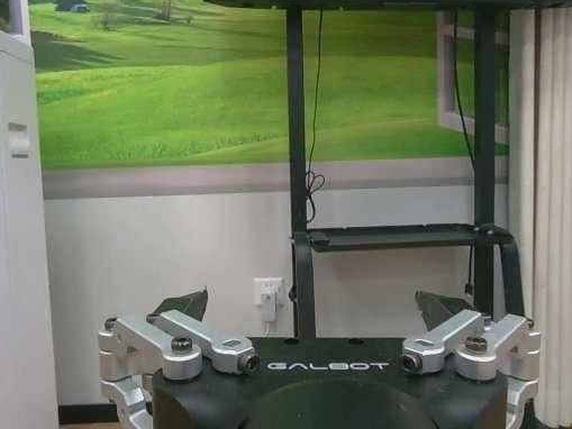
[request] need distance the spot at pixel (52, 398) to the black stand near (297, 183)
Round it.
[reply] 0.8 meters
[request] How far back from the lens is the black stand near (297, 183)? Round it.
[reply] 1.2 meters
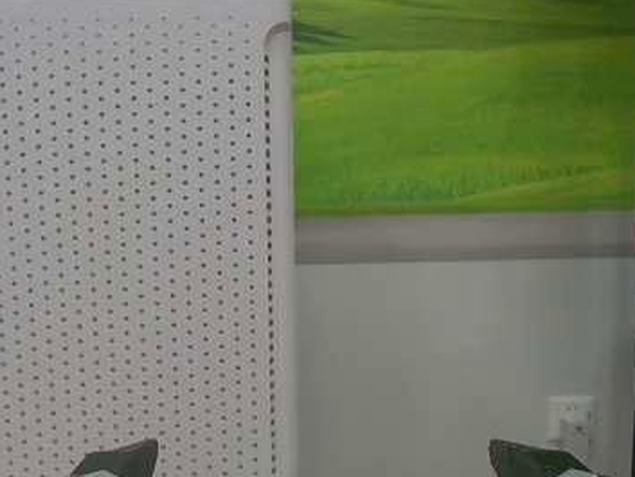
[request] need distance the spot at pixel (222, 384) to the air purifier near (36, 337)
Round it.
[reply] 0.2 meters
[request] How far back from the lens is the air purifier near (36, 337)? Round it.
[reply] 0.8 meters
